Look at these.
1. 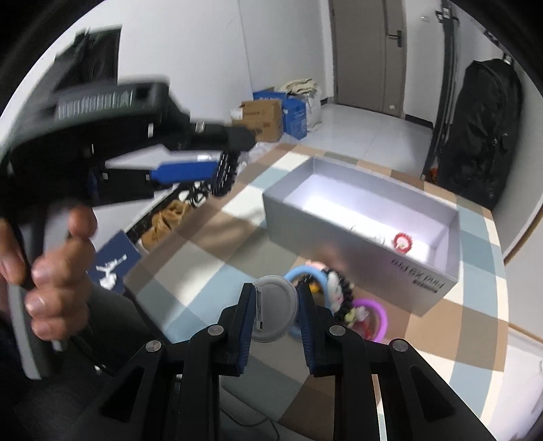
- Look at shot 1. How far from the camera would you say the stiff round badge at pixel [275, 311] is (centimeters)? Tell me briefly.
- Approximately 11.1 centimeters.
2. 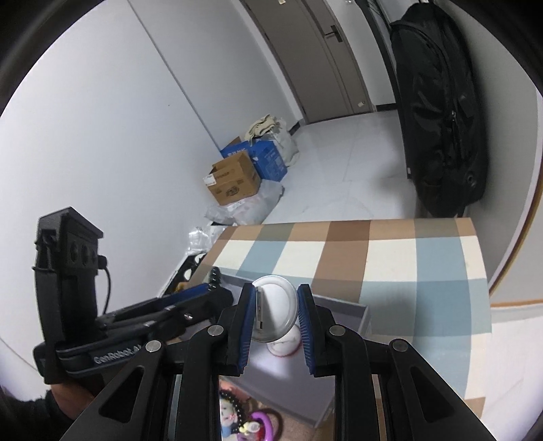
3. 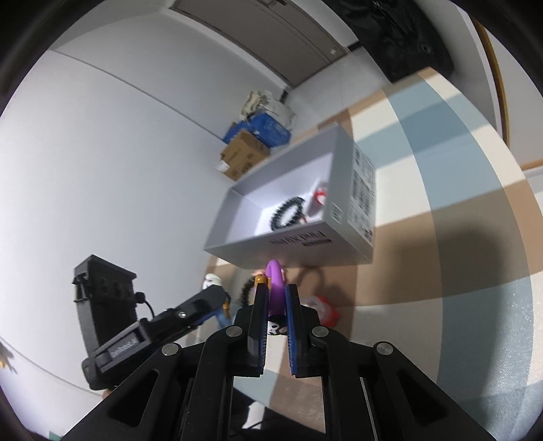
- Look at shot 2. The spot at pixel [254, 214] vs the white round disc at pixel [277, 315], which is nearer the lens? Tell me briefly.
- Closer: the white round disc at pixel [277, 315]
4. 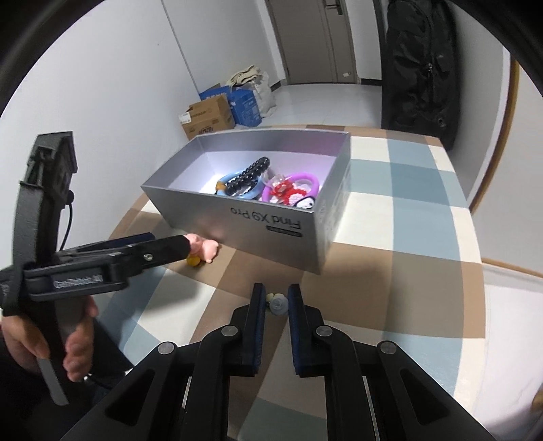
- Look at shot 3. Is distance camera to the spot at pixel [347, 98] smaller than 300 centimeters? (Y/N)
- Y
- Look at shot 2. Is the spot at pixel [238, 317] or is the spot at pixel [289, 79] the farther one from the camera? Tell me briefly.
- The spot at pixel [289, 79], it's more distant.
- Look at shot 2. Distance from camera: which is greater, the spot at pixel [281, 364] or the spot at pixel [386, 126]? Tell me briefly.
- I'd go with the spot at pixel [386, 126].
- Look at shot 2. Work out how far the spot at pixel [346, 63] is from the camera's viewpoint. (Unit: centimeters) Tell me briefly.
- It's 153.8 centimeters away.
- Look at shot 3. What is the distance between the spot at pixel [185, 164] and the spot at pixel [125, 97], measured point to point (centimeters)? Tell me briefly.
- I get 68.6 centimeters.
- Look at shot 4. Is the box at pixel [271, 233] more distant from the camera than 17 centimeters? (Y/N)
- N
